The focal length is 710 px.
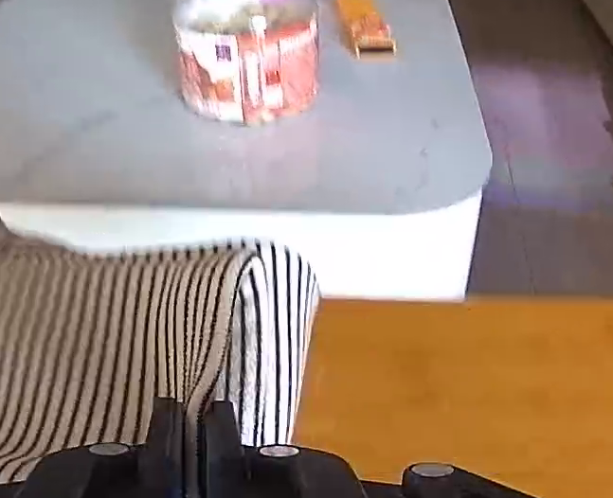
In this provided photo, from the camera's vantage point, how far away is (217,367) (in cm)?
14.8

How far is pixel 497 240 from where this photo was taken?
1.107 metres

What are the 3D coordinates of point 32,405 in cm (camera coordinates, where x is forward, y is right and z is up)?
(14.5, -6.0, -3.5)

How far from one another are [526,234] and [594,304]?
0.913 m

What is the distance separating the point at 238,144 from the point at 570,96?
1.155 m

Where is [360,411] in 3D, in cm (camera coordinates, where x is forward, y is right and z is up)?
(20.8, 1.7, -4.8)

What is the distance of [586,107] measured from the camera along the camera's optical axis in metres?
1.431

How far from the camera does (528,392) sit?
21.2 centimetres

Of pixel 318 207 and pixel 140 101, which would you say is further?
pixel 140 101

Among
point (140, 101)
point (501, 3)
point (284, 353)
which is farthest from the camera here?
point (501, 3)

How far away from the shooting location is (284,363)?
0.157 metres

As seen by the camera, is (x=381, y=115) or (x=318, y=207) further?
(x=381, y=115)

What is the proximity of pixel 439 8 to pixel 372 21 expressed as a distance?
114 mm

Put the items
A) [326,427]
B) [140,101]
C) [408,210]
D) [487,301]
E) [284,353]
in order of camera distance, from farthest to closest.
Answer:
[140,101] > [408,210] > [487,301] > [326,427] > [284,353]

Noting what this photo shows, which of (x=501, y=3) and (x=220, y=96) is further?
(x=501, y=3)

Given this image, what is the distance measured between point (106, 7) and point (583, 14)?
1501 mm

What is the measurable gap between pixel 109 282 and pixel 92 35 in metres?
0.656

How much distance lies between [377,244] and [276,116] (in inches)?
5.70

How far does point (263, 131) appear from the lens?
0.561 m

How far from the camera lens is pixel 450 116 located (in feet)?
1.890

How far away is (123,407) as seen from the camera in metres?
0.145

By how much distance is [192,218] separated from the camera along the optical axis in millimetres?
491

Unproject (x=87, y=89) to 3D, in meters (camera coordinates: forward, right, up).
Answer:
(0.639, -0.205, 0.153)
